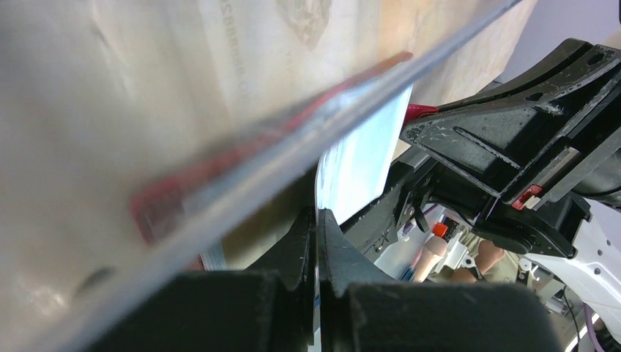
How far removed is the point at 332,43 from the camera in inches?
4.84

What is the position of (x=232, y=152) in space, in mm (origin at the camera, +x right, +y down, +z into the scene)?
(-28, -8, 106)

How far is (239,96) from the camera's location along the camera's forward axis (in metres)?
0.099

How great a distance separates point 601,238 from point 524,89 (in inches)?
9.34

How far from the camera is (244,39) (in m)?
0.090

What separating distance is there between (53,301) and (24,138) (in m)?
0.046

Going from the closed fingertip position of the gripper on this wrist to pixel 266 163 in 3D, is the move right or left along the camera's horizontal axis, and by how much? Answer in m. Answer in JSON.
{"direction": "left", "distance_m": 0.019}

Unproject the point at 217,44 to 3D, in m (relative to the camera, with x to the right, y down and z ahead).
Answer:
(-0.026, -0.035, 0.084)

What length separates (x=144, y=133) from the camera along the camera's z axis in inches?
3.15

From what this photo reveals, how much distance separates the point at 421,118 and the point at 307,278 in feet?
0.557

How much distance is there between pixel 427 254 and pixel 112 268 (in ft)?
2.396

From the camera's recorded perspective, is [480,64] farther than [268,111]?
Yes

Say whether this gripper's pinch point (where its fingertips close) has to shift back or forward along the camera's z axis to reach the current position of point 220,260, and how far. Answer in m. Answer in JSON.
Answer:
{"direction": "back", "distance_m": 0.019}

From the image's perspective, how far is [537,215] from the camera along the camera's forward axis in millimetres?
304

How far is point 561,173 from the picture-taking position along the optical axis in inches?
7.55

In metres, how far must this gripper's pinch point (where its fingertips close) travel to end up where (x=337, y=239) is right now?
0.048

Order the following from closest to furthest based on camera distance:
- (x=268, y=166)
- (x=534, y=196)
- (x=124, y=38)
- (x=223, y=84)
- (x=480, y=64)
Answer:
(x=124, y=38), (x=223, y=84), (x=268, y=166), (x=534, y=196), (x=480, y=64)

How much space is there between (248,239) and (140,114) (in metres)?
0.077

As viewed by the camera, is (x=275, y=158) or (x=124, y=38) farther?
(x=275, y=158)

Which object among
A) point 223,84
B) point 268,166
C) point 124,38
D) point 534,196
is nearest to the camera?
point 124,38

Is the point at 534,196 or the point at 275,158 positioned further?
the point at 534,196

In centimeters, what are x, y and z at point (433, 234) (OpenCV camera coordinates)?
(27.8, 13.8, 74.7)

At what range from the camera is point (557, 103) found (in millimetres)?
182

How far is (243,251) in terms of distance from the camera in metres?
0.141

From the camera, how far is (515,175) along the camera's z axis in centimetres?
20.6

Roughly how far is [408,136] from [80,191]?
188 mm

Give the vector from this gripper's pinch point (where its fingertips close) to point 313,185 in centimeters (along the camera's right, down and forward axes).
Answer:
(-0.1, -1.4, 1.3)
